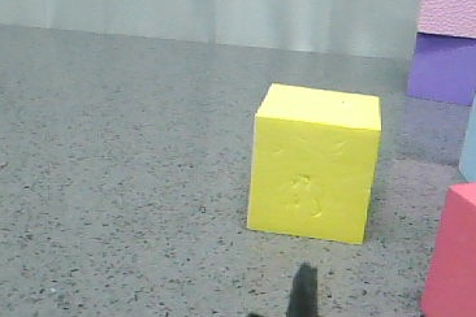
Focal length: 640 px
<question>How wide is the yellow cube where the fingers would close on it (m)? Format: JSON</question>
<answer>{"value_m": 0.059}</answer>
